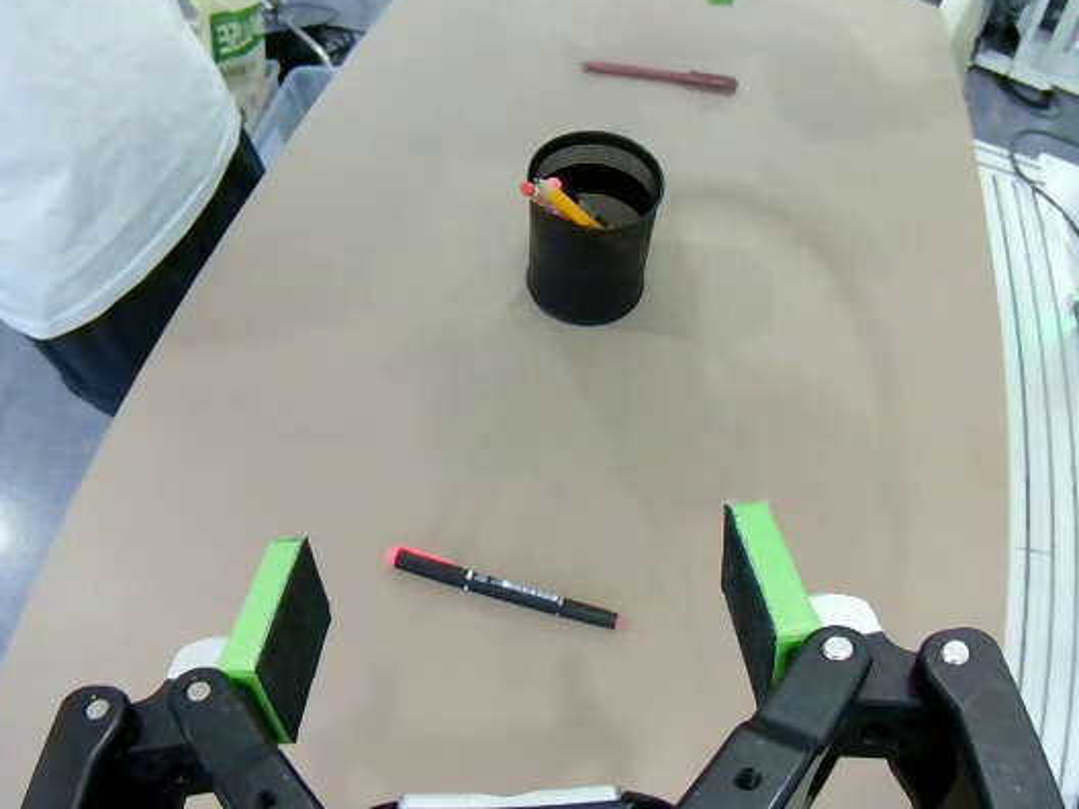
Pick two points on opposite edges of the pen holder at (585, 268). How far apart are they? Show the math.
Real size ≈ 12.6 cm
Edges: (595, 131), (595, 323)
Size in pixels = 323 - 131 = 192 px
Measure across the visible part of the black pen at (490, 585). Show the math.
Real size ≈ 13.7 cm
Edges: (388, 553), (622, 627)
Size in pixels = √((622 - 388)² + (627 - 553)²) = 245 px
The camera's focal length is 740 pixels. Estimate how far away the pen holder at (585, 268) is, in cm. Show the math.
Depth = focal length · real size / size in pixels = 740 · 12.6 / 192 = 48.6 cm
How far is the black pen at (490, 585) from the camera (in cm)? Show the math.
Depth = focal length · real size / size in pixels = 740 · 13.7 / 245 = 41.4 cm
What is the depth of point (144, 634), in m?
0.386
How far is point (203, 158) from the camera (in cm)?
63.9
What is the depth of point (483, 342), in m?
0.493
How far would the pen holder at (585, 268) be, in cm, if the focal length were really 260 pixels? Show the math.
Depth = focal length · real size / size in pixels = 260 · 12.6 / 192 = 17.1 cm
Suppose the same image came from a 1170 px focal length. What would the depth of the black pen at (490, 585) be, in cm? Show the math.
Depth = focal length · real size / size in pixels = 1170 · 13.7 / 245 = 65.4 cm
